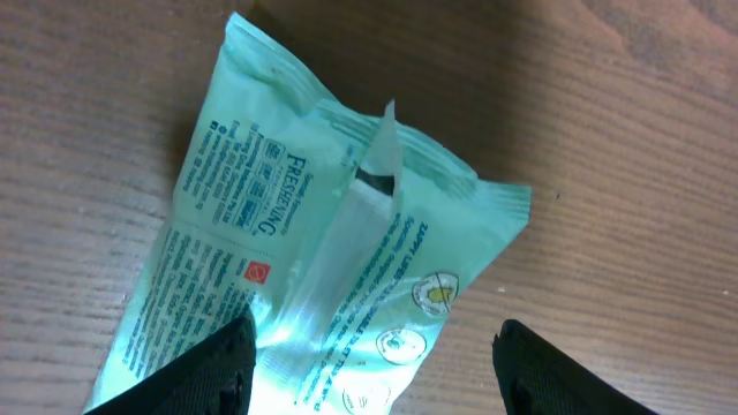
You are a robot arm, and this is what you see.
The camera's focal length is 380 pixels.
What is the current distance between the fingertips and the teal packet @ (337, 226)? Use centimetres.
3.2 cm
